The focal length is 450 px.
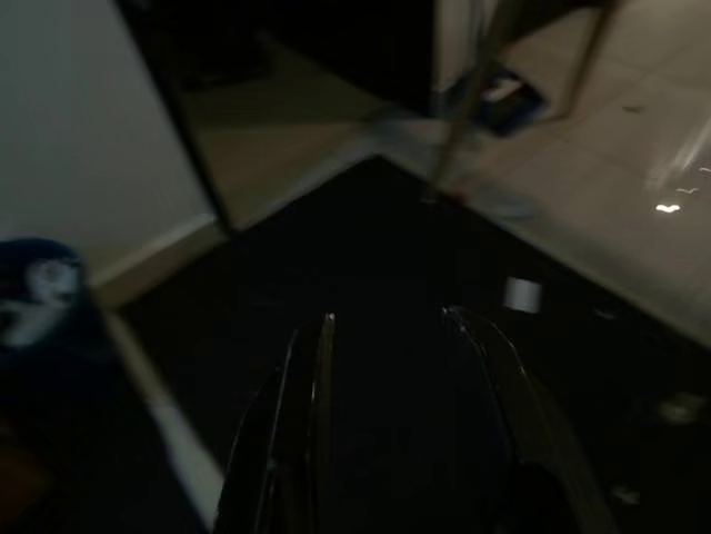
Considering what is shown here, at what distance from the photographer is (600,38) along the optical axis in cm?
119.2

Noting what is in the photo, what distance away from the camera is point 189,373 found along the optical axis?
38.54 inches

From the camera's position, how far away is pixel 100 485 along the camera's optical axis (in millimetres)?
860

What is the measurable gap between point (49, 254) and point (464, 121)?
920 millimetres

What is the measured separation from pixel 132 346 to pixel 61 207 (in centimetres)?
33.7

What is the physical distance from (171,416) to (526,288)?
0.804 meters

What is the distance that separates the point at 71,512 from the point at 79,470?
0.236 ft

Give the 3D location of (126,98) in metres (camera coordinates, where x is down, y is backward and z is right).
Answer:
(-0.323, -0.908, -0.459)

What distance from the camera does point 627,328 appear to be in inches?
36.29

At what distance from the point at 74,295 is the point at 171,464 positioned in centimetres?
36.6

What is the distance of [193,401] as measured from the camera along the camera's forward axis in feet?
3.075

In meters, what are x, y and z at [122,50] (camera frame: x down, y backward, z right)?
(-0.398, -0.864, -0.443)

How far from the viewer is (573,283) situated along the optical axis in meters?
1.010

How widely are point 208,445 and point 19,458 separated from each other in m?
0.341

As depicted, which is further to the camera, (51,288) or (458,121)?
(458,121)

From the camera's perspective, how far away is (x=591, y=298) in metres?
0.978

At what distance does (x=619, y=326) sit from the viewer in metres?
0.927

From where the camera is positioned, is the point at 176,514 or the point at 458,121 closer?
the point at 176,514

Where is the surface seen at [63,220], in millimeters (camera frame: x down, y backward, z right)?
(-82, -951, -612)

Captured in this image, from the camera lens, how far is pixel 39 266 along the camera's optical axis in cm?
85.7
